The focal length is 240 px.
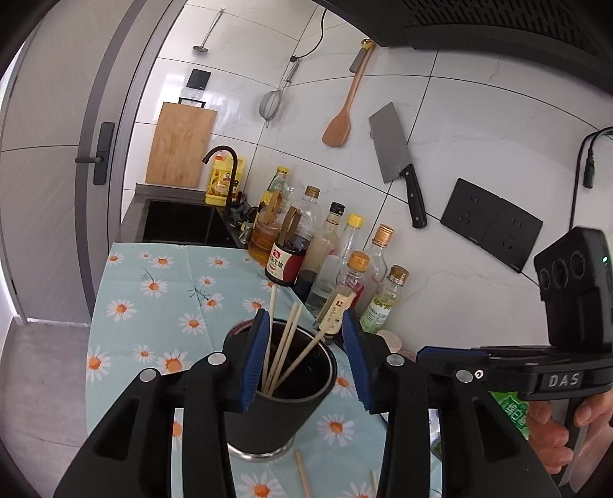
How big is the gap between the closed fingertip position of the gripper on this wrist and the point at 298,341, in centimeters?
12.8

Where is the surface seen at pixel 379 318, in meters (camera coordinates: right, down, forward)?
(0.133, 0.115, 0.414)

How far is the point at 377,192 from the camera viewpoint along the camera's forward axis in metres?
0.487

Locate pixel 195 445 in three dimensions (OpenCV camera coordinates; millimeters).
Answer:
(-28, 48, 41)

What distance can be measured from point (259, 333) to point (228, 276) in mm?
500

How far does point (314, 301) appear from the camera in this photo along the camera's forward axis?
1.773ft

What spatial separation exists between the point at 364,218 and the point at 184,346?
17.60 inches

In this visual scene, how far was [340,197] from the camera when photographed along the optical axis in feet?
1.910

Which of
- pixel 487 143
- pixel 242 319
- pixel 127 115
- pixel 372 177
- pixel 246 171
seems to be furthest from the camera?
pixel 246 171

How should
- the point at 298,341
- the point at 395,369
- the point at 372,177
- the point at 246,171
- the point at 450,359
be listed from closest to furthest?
the point at 395,369, the point at 450,359, the point at 298,341, the point at 372,177, the point at 246,171

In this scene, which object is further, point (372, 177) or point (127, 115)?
point (127, 115)

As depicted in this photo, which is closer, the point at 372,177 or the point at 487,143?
the point at 487,143

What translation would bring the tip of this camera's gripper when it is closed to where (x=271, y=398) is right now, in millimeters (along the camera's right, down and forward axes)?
(-27, 71, 22)

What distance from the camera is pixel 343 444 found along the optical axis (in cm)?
26.6

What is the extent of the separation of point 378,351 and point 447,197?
0.378 metres

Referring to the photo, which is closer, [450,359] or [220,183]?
[450,359]

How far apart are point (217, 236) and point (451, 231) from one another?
85.9cm

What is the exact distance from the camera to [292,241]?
58.8 cm

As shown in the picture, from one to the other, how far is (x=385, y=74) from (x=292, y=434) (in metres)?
0.738

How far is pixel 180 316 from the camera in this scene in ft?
1.267

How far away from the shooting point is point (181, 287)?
46.0 centimetres

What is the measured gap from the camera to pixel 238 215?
89.7 cm

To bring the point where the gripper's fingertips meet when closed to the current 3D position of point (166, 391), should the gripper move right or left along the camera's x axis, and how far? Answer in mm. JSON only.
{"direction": "left", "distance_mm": 50}

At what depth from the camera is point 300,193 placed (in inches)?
24.96

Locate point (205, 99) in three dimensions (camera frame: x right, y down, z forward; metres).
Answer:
(-0.442, -0.673, 0.784)

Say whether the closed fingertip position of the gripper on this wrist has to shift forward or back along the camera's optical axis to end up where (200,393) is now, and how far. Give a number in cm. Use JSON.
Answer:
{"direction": "back", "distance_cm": 7.2}

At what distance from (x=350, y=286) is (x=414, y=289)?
0.409ft
